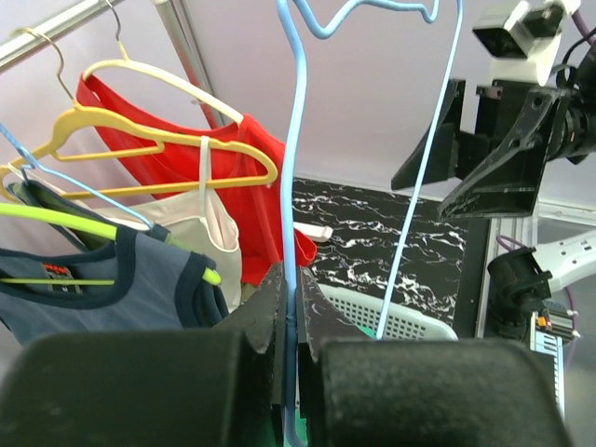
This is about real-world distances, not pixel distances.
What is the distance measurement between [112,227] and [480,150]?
34.2cm

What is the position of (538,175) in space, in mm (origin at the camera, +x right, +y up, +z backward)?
(194, 42, -291)

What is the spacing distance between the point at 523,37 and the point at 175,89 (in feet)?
2.54

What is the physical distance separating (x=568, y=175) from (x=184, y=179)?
2.552 feet

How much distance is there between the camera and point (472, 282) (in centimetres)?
70.6

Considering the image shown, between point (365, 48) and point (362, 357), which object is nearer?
point (362, 357)

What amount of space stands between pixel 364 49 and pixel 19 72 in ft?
1.96

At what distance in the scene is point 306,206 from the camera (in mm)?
912

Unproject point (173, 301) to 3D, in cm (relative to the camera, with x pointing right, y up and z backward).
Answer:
(-12.0, -7.1, -34.5)

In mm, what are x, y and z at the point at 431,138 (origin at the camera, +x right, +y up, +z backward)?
(131, 88, -359)

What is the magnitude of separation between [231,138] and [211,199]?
9.1 cm

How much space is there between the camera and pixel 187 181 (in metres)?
0.61

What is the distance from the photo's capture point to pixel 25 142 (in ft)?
1.94

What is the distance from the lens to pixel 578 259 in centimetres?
52.2

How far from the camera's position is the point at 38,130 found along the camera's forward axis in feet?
1.98

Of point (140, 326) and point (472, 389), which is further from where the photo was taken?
point (140, 326)

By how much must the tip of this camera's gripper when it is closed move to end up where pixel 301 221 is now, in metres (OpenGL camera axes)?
(0.007, 0.033, -0.732)

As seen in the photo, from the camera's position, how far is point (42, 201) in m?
0.46

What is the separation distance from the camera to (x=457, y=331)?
64.7 cm

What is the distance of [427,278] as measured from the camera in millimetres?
725

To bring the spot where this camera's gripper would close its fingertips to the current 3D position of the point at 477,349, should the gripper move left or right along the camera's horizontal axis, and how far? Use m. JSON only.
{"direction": "right", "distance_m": 0.018}

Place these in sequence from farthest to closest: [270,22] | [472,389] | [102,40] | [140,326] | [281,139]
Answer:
[281,139]
[270,22]
[102,40]
[140,326]
[472,389]

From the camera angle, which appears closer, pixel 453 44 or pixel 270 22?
pixel 453 44

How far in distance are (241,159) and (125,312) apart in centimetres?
22.7

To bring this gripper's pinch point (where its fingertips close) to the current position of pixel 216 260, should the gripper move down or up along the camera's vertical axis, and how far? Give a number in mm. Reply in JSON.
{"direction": "down", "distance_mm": 31}

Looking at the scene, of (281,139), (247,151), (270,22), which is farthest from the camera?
(281,139)

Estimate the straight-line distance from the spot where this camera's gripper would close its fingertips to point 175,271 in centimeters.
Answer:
19.2
